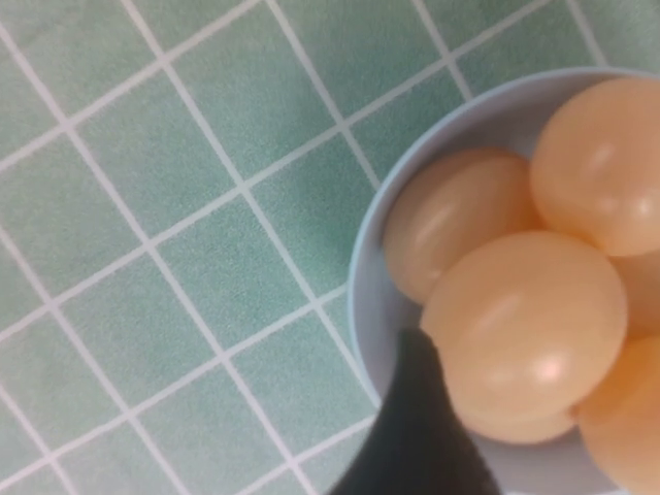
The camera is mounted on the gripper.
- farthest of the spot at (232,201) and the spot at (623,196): The spot at (232,201).
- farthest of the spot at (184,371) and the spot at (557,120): The spot at (184,371).
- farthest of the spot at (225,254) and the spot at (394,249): The spot at (225,254).
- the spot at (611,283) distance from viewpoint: 14 centimeters.
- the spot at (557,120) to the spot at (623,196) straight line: 2 centimeters.
